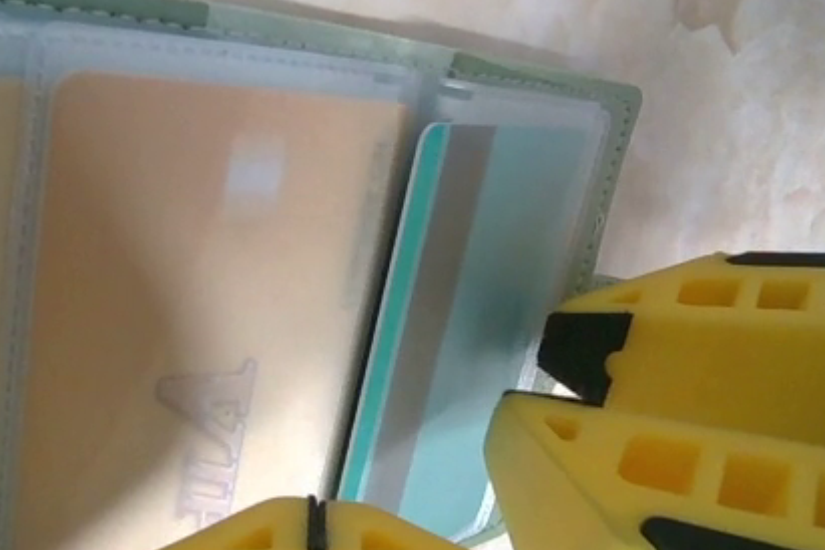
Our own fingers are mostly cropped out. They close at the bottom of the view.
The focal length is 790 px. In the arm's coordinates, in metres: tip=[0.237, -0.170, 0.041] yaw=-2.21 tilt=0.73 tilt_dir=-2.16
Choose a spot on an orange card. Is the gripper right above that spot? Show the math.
Orange card: pixel (185, 267)
Where the gripper would land: (197, 442)
Offset right in the picture ≈ 0.000 m
Offset up in the picture ≈ 0.027 m
Picture right, in the arm's axes = (cos(yaw), sin(yaw)) = (cos(-2.21), sin(-2.21)) = (-0.597, -0.803)
Picture up, in the arm's axes = (-sin(yaw), cos(yaw)) = (0.803, -0.597)
Move = offset right × picture right + offset up × picture up = 0.000 × (-0.597, -0.803) + 0.027 × (0.803, -0.597) = (0.022, -0.016) m
New position = tip + move = (0.237, -0.170) + (0.022, -0.016) = (0.259, -0.186) m
Length of the move = √(0.022² + (-0.016)²) = 0.027 m
Lined up (within 0.02 m)? 0.027 ≥ 0.02, so no
